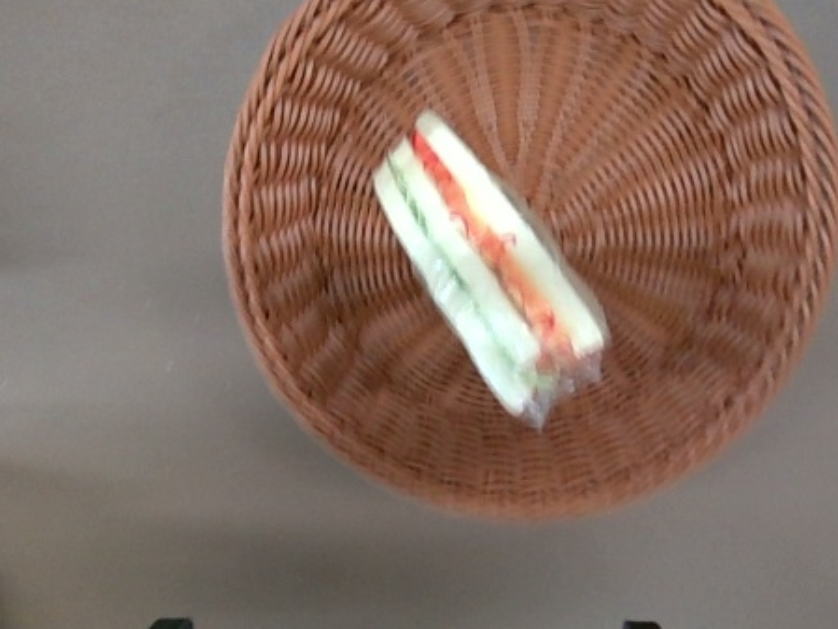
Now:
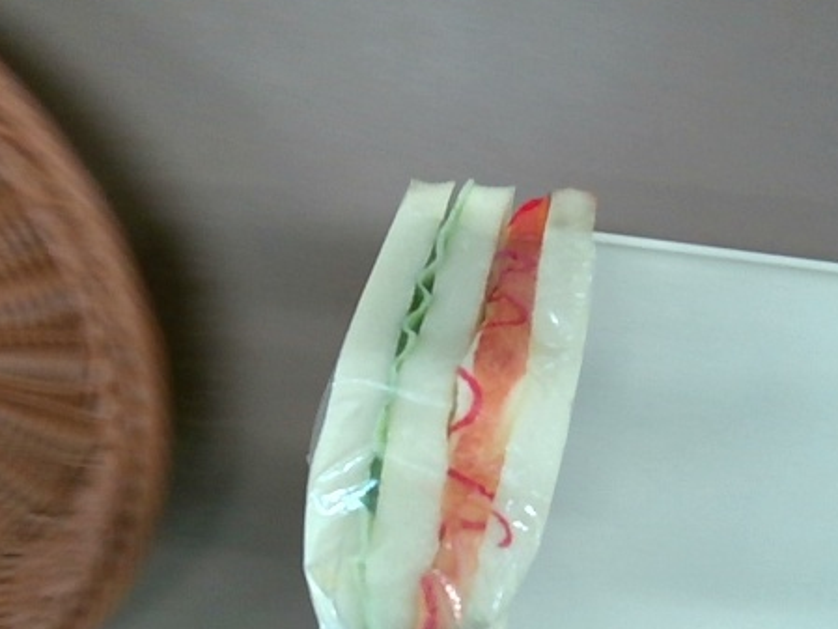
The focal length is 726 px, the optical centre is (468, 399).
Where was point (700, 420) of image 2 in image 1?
out of view
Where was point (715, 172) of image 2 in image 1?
out of view
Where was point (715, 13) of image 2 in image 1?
out of view
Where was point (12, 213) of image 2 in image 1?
[678, 114]
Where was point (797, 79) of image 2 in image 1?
out of view
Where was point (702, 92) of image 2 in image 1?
out of view
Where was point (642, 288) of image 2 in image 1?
out of view
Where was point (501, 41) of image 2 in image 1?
out of view
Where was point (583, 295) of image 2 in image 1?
out of view
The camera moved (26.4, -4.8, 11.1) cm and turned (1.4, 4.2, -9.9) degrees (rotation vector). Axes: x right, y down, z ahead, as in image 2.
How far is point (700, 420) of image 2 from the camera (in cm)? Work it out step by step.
In image 1: out of view, so can't triangulate
Depth: about 29.4 cm
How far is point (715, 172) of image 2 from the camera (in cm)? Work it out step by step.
In image 1: out of view, so can't triangulate
Depth: about 26.3 cm
